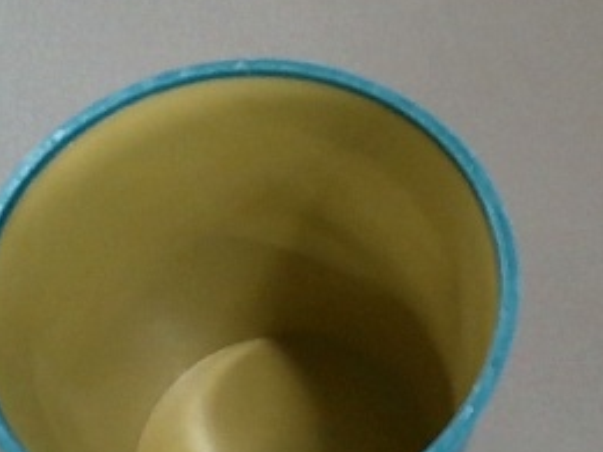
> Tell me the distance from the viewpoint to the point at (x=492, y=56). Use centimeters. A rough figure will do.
28 cm
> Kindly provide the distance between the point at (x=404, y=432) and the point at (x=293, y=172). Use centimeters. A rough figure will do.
8 cm
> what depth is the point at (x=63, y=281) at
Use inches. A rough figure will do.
6 in
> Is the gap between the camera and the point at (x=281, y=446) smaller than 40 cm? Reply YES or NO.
YES
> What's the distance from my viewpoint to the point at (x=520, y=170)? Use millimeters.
260 mm
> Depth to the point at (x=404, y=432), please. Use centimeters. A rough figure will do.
21 cm
